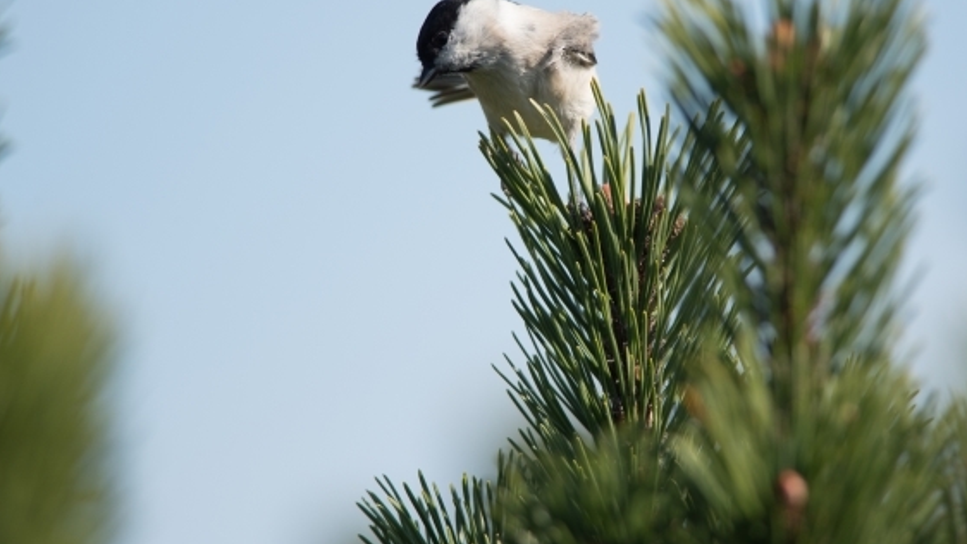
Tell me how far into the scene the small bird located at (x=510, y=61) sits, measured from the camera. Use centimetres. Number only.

43.3

